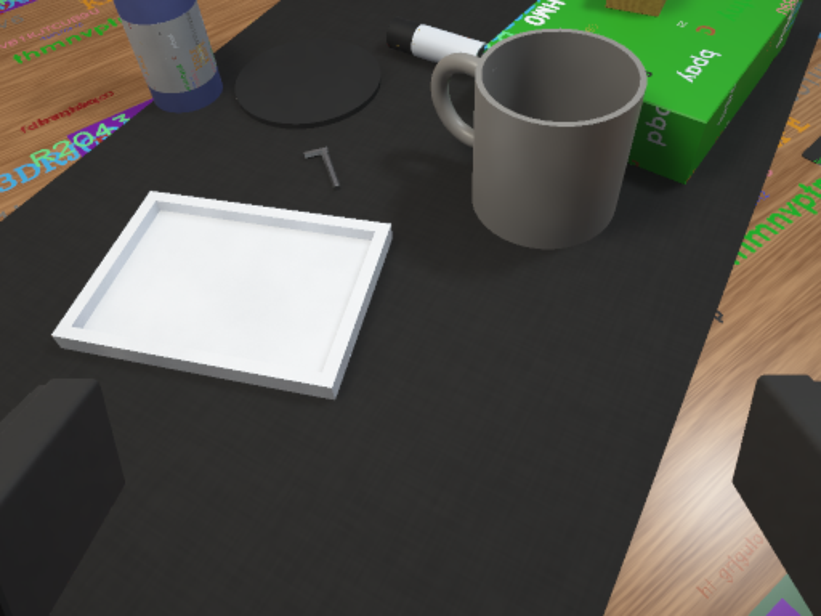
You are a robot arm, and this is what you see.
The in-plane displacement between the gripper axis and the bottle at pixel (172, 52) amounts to 15.3 cm left and 2.6 cm up.
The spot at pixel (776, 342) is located 26.4 cm from the end effector's fingertips.
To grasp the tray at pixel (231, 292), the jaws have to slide left.
